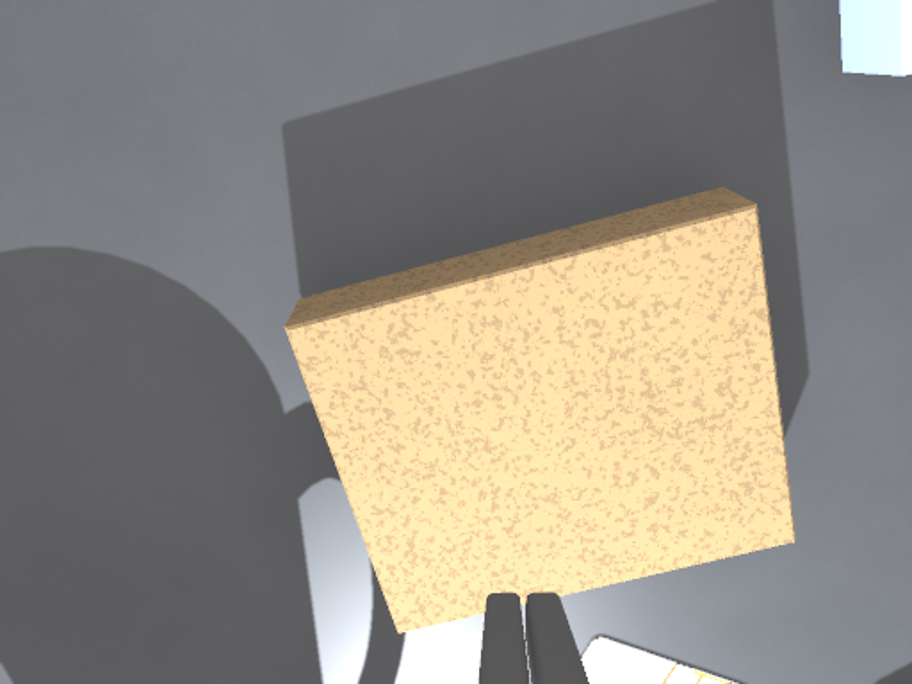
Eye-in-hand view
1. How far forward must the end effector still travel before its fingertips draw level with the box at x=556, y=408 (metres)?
0.064 metres
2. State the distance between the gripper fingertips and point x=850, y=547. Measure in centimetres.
15.2 centimetres
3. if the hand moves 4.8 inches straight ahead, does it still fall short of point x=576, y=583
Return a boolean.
false
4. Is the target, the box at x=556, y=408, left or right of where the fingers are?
right
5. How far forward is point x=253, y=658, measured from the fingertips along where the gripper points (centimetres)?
9.2 centimetres
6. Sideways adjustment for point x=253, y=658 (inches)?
left: 3.0 inches
